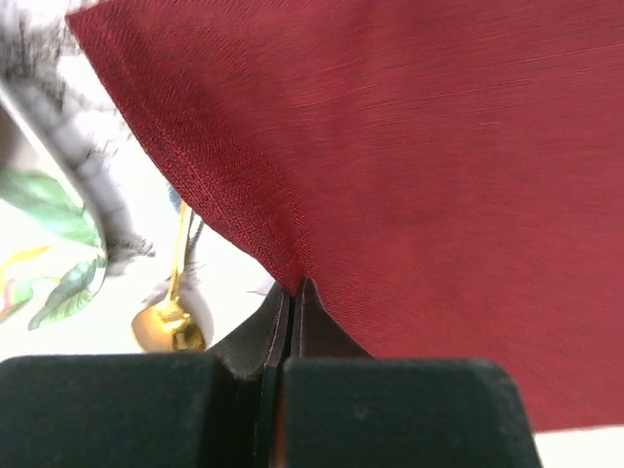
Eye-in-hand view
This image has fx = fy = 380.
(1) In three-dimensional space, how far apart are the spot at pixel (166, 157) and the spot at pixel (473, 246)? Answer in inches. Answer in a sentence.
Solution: The estimated distance from the spot at pixel (473, 246) to the spot at pixel (166, 157) is 5.4 inches.
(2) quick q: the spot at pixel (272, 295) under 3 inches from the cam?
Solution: No
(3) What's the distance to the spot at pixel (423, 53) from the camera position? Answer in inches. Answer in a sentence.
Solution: In this image, the depth of the spot at pixel (423, 53) is roughly 5.4 inches.
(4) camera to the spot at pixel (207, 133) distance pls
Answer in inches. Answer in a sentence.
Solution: Judging by eye, the spot at pixel (207, 133) is 5.9 inches from the camera.
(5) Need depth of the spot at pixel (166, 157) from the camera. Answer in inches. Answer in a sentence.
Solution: The image puts the spot at pixel (166, 157) at a depth of 6.0 inches.
